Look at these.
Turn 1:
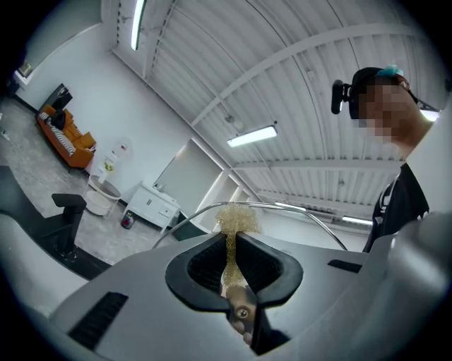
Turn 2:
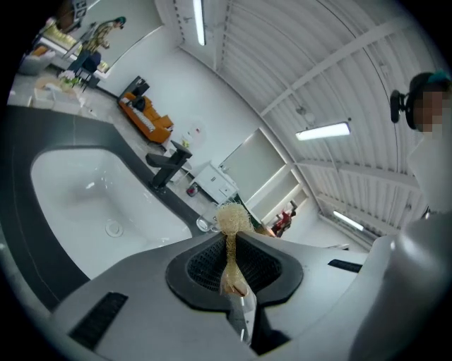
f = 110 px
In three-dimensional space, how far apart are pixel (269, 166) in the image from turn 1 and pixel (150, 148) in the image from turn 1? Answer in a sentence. The distance is about 10.0 feet.
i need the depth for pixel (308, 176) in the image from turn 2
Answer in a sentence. Its depth is about 10.7 feet.
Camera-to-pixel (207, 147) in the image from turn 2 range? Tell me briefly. Maybe 9.6 feet.
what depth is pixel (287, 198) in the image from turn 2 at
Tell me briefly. Maybe 11.9 feet.
